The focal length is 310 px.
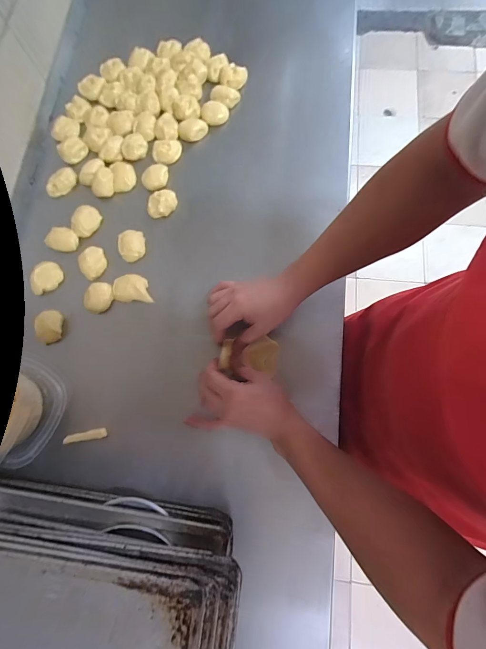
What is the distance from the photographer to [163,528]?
1.259ft

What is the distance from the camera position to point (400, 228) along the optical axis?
368mm

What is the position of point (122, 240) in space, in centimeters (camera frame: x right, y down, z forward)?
(-21.5, -14.9, 55.1)

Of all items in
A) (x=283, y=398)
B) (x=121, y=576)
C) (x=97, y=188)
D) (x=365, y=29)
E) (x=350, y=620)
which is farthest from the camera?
(x=365, y=29)

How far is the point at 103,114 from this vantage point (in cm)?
63.4

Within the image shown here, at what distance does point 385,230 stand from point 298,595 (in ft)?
1.621

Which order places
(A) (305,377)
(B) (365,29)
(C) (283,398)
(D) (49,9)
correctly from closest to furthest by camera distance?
(C) (283,398), (A) (305,377), (D) (49,9), (B) (365,29)

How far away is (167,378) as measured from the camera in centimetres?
52.3

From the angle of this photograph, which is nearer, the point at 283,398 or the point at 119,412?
the point at 283,398

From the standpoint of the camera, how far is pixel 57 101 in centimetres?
68.6

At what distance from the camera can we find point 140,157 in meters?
0.613

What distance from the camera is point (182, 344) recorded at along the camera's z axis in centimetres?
53.2

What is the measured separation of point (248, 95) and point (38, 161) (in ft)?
1.478

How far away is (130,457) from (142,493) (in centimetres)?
5.5

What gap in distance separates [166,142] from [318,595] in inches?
30.72

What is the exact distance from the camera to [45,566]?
296 millimetres

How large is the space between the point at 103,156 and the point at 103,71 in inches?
8.59

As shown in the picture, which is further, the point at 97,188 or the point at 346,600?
the point at 346,600

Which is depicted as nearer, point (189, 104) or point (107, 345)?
point (107, 345)

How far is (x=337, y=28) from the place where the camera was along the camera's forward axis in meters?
0.672

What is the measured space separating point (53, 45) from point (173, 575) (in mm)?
1019

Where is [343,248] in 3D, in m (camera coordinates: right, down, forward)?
(0.129, -0.097, 0.397)

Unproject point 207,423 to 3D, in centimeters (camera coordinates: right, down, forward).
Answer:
(-5.1, 14.5, 45.3)
